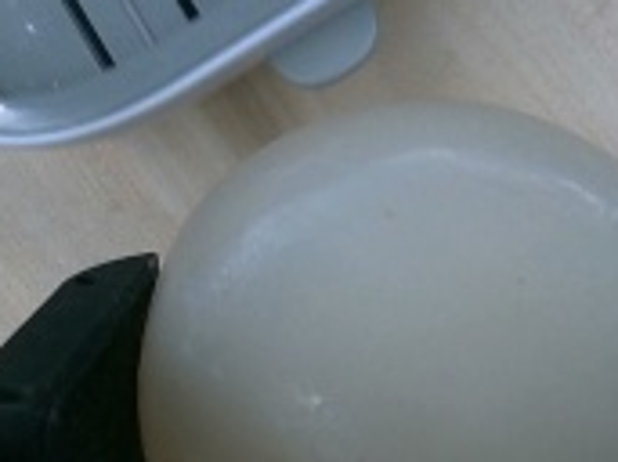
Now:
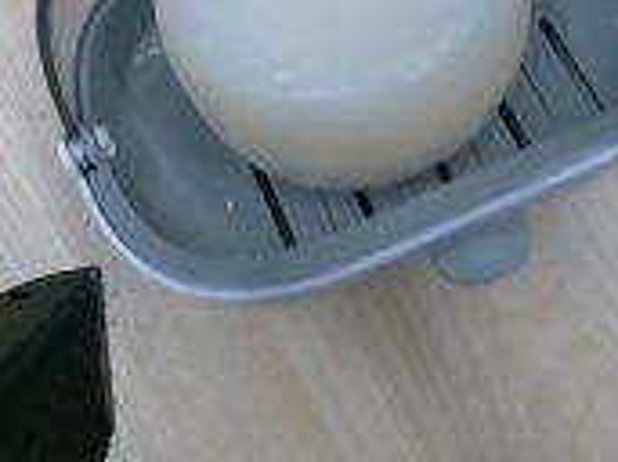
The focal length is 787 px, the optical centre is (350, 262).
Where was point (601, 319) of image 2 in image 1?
[506, 93]
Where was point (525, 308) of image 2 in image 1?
[413, 91]
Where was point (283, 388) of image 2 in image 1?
[144, 222]
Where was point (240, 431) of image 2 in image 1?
hidden
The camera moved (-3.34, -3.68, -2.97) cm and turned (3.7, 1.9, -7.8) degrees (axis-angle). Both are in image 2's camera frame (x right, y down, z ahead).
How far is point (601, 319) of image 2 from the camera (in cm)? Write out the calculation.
Same point in image 1: (506, 93)
Lens distortion: small
Corrected for the turn = (506, 93) rotated by (-3.7, -1.9, 7.8) degrees = (495, 167)
Disparity in y = 167 - 319 = -152 px
Pixels from centre = 167 - 262 = -95 px
Depth = (focal length * move down - pixels from centre * move ahead) / disparity = (787 * (-3.68) - (-95) * (-2.97)) / (-152) = (-2896.16 - 282.15) / (-152) = -3178.31 / (-152) = 20.9 cm
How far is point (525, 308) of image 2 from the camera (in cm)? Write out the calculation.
Same point in image 1: (413, 91)
Lens distortion: small
Corrected for the turn = (413, 91) rotated by (-3.7, -1.9, 7.8) degrees = (405, 152)
Disparity in y = 152 - 308 = -156 px
Pixels from centre = 152 - 262 = -110 px
Depth = (focal length * move down - pixels from centre * move ahead) / disparity = (787 * (-3.68) - (-110) * (-2.97)) / (-156) = (-2896.16 - 326.7) / (-156) = -3222.86 / (-156) = 20.7 cm
